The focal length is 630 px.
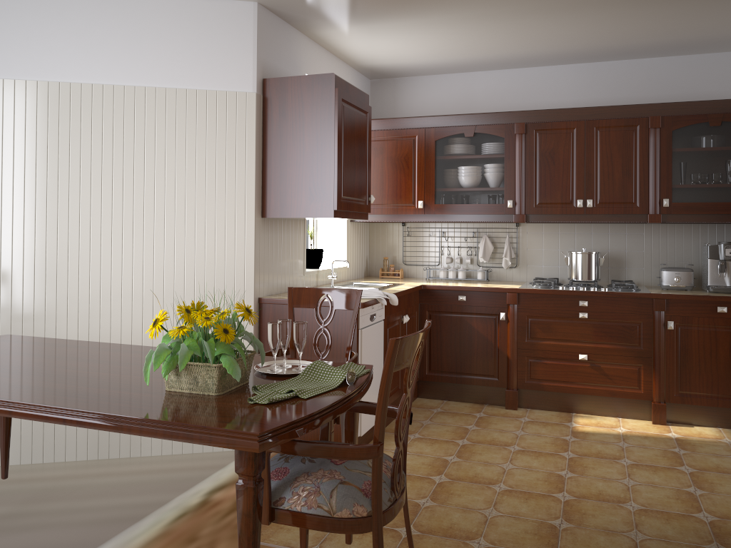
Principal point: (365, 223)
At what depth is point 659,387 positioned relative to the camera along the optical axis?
154 inches

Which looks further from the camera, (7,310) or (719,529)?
(7,310)

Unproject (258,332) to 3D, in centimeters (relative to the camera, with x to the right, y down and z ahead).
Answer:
(-59, 60, 349)

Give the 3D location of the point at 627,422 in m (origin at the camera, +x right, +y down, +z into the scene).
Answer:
(1.64, 1.25, 3.94)

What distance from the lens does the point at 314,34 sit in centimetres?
404

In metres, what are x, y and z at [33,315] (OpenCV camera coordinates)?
(-1.69, 0.47, 3.21)

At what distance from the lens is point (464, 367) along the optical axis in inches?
172

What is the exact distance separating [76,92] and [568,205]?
3.08 meters

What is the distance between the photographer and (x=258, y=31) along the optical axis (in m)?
3.49

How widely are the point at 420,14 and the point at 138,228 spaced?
6.50 feet

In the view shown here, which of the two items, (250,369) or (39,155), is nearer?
(250,369)

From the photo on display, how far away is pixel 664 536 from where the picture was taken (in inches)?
97.2

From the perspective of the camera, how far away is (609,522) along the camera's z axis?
258 centimetres

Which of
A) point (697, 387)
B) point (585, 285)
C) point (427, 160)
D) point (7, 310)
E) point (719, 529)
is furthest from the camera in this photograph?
point (427, 160)

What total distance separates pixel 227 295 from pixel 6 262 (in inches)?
43.4

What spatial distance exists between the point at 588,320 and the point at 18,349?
3.27 m

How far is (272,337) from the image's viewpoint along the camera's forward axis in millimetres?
1905

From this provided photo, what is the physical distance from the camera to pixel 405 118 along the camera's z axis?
184 inches

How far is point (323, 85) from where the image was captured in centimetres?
341

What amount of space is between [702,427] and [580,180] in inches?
66.8

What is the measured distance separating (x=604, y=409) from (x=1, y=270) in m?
3.62

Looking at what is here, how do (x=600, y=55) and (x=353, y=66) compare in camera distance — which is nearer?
(x=600, y=55)

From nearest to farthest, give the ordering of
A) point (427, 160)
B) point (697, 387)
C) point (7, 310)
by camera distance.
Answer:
1. point (7, 310)
2. point (697, 387)
3. point (427, 160)
